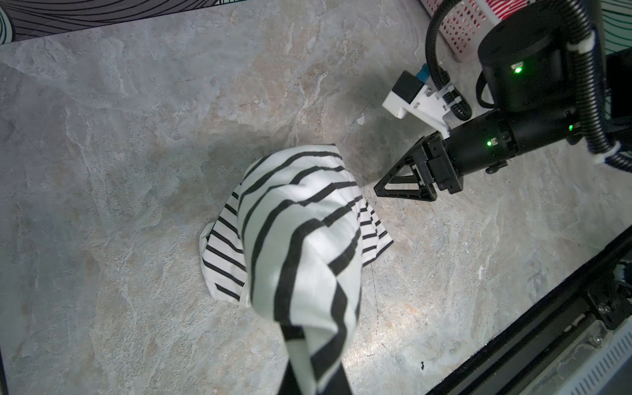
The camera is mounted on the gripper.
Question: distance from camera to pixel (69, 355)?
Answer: approximately 26.4 centimeters

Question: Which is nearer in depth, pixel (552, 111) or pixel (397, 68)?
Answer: pixel (552, 111)

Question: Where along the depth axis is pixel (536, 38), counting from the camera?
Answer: approximately 17.1 centimeters

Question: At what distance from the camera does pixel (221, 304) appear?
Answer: approximately 29.6 centimeters

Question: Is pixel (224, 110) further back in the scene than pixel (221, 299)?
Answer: yes

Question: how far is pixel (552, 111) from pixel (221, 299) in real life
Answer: approximately 40.7 centimeters

